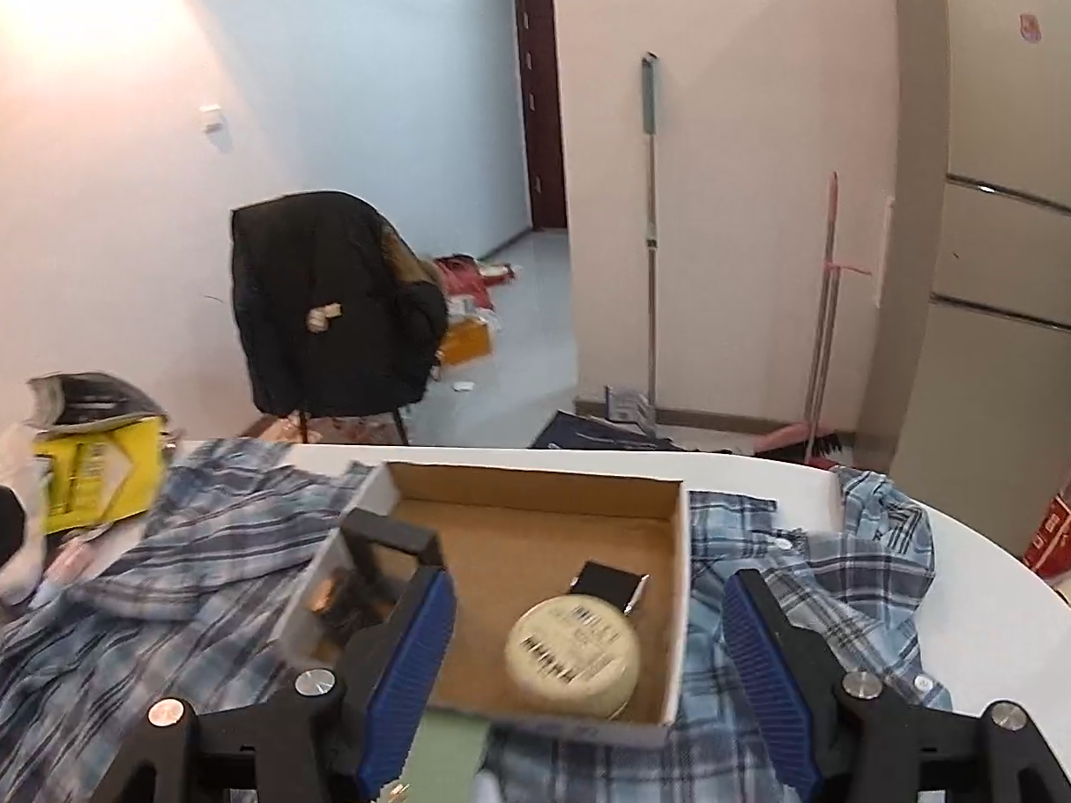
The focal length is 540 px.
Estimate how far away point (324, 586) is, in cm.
28.1
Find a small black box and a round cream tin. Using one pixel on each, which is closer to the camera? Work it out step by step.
Small black box: at (609, 583), depth ≈ 32.5 cm
Round cream tin: at (574, 651), depth ≈ 26.6 cm
Depths: 26.6 < 32.5
Closer to the camera: round cream tin
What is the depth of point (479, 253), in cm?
358.0
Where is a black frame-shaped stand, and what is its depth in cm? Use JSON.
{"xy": [374, 585], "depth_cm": 32.7}
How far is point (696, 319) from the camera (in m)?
1.586
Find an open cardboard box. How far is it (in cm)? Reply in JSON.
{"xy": [678, 616], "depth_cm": 29.8}
